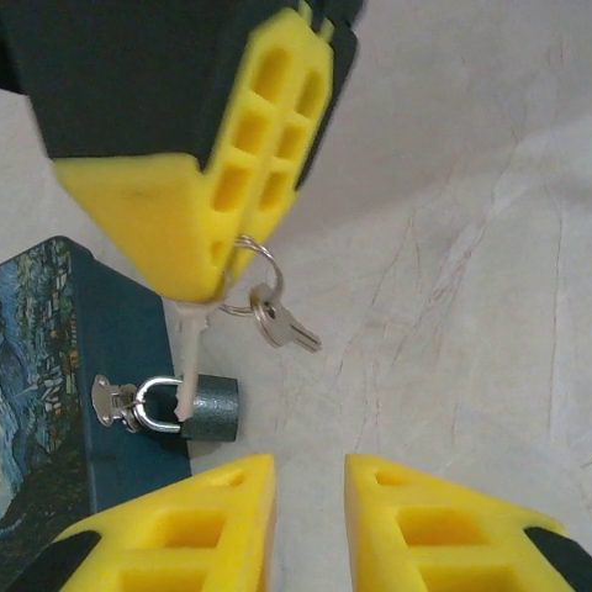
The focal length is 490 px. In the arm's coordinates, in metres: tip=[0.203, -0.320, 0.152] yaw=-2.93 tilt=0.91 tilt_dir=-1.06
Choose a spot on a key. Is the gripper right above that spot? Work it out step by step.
Key: at (281, 329)
Going straight down, the gripper lands at: (419, 492)
Error right in the picture ≈ -0.013 m
Error up in the picture ≈ 0.036 m
Picture right, in the arm's axes = (cos(yaw), sin(yaw)) = (cos(-2.93), sin(-2.93)) = (-0.978, -0.210)
Picture up, in the arm's axes = (-sin(yaw), cos(yaw)) = (0.210, -0.978)
Move = error right × picture right + error up × picture up = -0.013 × (-0.978, -0.210) + 0.036 × (0.210, -0.978) = (0.020, -0.032) m
Goal = tip + move = (0.203, -0.320) + (0.020, -0.032) = (0.223, -0.352) m
Distance to move = √(0.020² + (-0.032)²) = 0.038 m
Lined up (within 0.02 m)? 0.038 ≥ 0.02, so no
